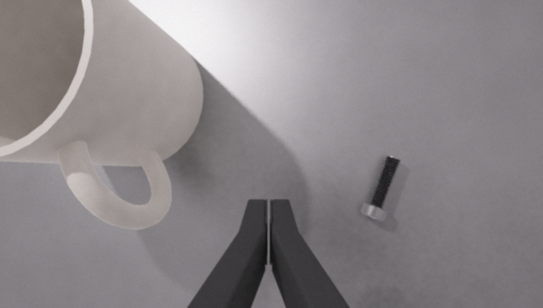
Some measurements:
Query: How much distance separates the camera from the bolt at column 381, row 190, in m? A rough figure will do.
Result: 0.18 metres
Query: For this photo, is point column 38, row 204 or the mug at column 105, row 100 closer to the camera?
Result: the mug at column 105, row 100
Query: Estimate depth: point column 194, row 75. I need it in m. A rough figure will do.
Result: 0.20 metres
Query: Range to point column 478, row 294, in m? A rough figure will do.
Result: 0.18 metres
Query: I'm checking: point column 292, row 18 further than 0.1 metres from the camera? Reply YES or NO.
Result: YES
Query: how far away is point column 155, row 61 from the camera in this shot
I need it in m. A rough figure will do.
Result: 0.15 metres
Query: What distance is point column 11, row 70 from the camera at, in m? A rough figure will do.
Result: 0.17 metres
